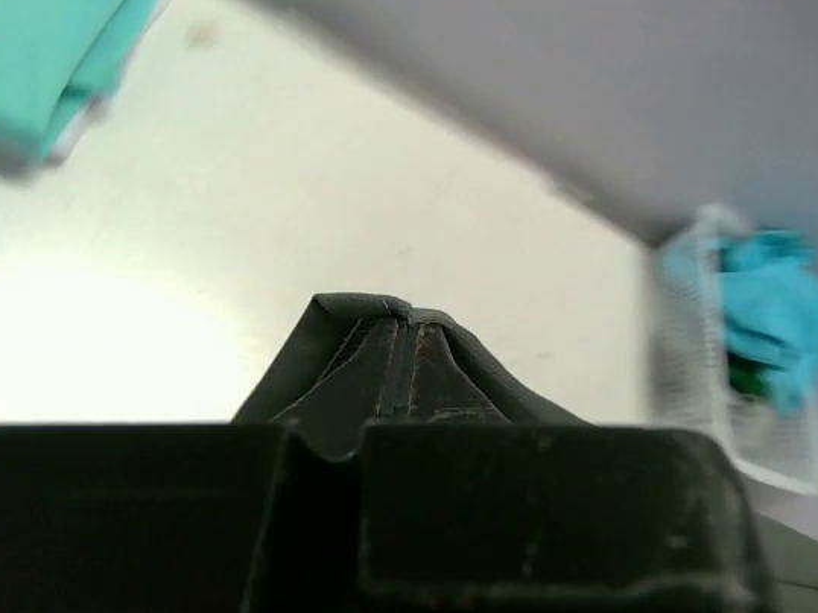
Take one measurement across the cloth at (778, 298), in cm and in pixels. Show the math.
Physical span ≈ 25.0 cm
Endpoints: (772, 232), (789, 412)
Apparent span = √((789 - 772)² + (412 - 232)²) = 181 px
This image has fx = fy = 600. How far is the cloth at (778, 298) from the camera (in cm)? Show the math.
Distance from the camera = focal length · physical span / apparent span = 600 · 25.0 / 181 = 82.9 cm
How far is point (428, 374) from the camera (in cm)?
10.1
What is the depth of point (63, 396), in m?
0.38
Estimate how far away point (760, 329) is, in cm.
77.0
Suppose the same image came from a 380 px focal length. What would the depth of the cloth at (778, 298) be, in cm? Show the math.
Distance from the camera = focal length · physical span / apparent span = 380 · 25.0 / 181 = 52.5 cm
